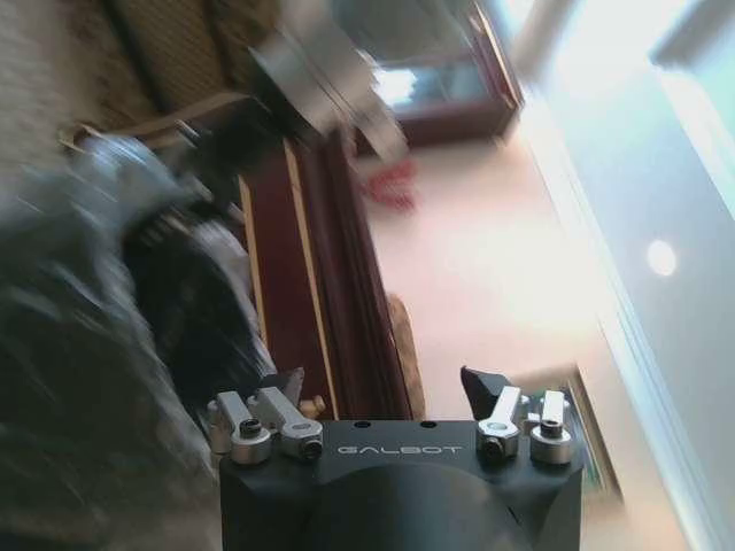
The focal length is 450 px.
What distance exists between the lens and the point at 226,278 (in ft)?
1.266

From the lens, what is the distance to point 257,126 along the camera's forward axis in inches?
11.97

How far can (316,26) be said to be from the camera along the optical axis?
0.914 ft

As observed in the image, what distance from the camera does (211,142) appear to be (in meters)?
0.316

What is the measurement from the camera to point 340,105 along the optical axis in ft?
1.011

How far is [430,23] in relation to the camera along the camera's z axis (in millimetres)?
272

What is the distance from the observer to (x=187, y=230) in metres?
0.329

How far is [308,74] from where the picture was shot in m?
0.289

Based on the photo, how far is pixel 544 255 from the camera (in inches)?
103.13

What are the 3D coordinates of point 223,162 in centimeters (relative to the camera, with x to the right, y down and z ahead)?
(-9.8, -8.3, 31.6)

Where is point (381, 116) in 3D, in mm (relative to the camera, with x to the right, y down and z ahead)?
(15, -124, 340)
